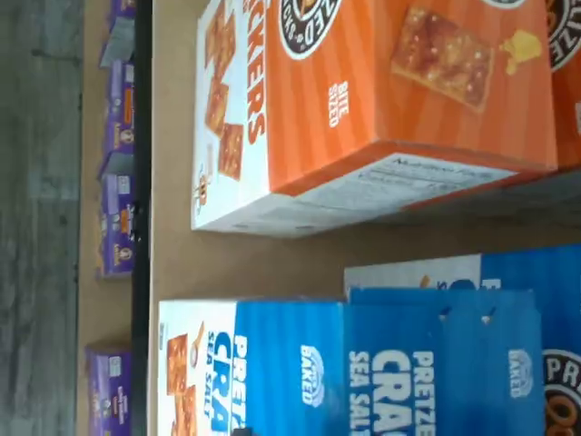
- Now find how far point (48, 100) is from the tan board @ (272, 269). (in centimeters) Tell me briefly.
- 81.4 cm or so.
- What depth would a depth sensor at the camera report for point (82, 161) (centimeters)? Tell me briefly.
- It's about 95.0 cm away.
- Who's closer to the camera, point (287, 162) or the orange box @ (381, 101)? Tell me briefly.
- The orange box @ (381, 101).
- The orange box @ (381, 101) is how far from point (313, 242) (centimeters)? Tell me briefly.
- roughly 22.0 cm
- Distance of point (48, 100) from the lens (centimeters)? Tell me briefly.
- Approximately 99.5 cm.
